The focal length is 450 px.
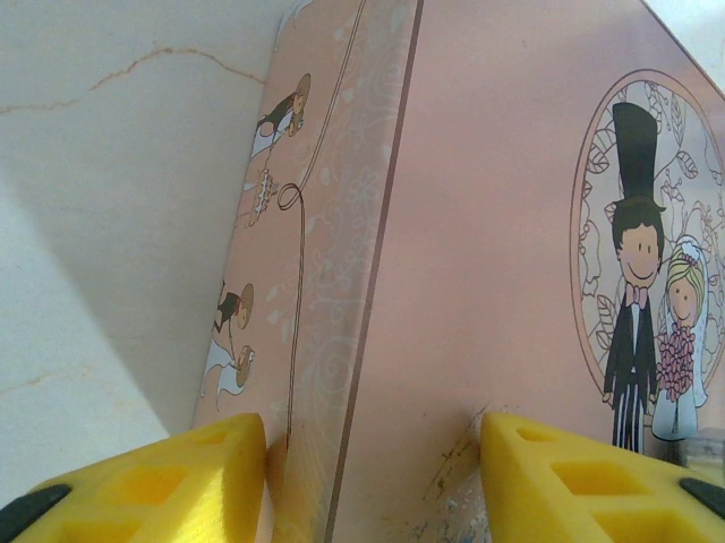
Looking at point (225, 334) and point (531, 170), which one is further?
point (225, 334)

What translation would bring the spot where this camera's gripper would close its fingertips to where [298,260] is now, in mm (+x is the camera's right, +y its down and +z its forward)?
(-16, -37, 9)

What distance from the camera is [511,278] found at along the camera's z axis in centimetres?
10.2

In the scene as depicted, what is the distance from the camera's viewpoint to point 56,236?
0.401 ft

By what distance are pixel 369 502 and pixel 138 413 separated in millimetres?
88

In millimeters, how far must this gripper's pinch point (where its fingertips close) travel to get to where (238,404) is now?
36

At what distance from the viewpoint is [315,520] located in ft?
0.25

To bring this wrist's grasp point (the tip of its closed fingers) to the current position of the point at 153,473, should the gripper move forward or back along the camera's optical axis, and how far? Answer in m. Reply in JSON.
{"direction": "back", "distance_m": 0.023}

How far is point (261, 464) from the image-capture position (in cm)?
9.1

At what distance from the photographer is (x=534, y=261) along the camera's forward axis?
10.7 cm

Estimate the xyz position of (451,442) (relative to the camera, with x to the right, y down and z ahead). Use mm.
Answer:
(18, 35, 89)

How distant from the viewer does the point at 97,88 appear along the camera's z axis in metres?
0.13

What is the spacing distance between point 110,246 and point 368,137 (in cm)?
8.8

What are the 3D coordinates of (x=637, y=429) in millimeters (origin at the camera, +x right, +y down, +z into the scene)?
(83, 48, 134)

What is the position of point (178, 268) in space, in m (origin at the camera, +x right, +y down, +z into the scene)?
(-0.058, -0.001, 0.140)

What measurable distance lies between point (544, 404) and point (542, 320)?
20mm

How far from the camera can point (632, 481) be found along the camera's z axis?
0.06 meters

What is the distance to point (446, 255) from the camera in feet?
0.30

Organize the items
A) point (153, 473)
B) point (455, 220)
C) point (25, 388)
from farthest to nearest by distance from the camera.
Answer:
point (25, 388) > point (455, 220) > point (153, 473)

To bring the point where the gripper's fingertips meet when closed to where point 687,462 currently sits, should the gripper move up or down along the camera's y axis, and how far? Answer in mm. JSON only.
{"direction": "down", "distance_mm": 29}

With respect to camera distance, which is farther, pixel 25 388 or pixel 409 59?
pixel 25 388

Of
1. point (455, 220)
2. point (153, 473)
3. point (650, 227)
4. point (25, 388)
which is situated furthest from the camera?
point (650, 227)

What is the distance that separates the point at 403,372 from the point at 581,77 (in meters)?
0.10

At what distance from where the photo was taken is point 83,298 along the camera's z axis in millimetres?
126

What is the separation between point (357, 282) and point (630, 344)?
0.10m

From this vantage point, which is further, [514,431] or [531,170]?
[531,170]

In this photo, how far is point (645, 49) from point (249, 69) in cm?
13.0
